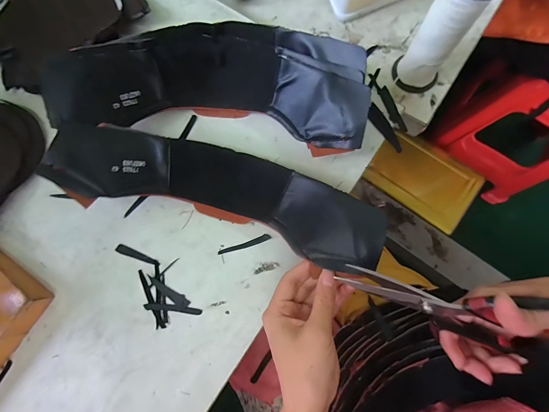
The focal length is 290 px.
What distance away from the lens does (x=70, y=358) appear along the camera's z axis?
0.311 m

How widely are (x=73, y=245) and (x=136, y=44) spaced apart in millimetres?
237

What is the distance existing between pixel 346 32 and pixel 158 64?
0.874 ft

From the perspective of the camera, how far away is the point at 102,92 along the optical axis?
1.017 ft

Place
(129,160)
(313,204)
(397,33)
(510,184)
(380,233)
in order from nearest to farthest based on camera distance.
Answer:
(380,233)
(313,204)
(129,160)
(397,33)
(510,184)

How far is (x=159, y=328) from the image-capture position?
0.316 m

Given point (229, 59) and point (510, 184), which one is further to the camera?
point (510, 184)

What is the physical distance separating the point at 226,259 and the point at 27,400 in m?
0.252

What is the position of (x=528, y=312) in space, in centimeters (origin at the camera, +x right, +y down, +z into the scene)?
(17.6, 7.4, 20.3)

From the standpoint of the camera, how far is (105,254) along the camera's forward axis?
0.337 metres

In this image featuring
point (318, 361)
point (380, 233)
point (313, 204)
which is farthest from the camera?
point (313, 204)

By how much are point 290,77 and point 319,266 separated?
0.201m

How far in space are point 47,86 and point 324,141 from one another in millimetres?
288

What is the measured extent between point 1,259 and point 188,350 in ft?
0.771

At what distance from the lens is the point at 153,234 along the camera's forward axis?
33.8 cm

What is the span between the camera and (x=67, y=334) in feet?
1.041

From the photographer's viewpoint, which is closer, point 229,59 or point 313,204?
point 313,204

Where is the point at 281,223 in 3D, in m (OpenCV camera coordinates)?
(0.007, 0.018, 0.301)

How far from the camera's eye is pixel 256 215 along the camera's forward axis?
0.320m

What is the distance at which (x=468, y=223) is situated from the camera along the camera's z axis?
1.184 metres

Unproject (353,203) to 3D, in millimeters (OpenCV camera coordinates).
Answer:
(73, -2, 269)

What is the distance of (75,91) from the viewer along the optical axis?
302 mm

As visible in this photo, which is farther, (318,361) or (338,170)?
(338,170)
